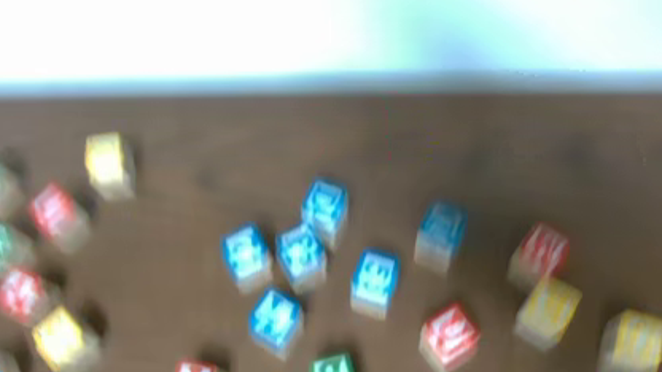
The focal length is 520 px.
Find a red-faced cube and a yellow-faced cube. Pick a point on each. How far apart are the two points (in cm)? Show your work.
Red-faced cube: pixel (540, 255), depth ≈ 38.8 cm
Yellow-faced cube: pixel (543, 315), depth ≈ 37.4 cm
Difference in the image plane ≈ 4.4 cm
Depth difference = 38.8 - 37.4 = 1.4 cm
Total distance = sqrt(difference in the image plane^2 + depth difference^2) = sqrt(4.4^2 + 1.4^2) = 4.6 cm
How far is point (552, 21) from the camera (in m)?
0.43
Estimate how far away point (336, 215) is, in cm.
41.2
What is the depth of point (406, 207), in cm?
44.5
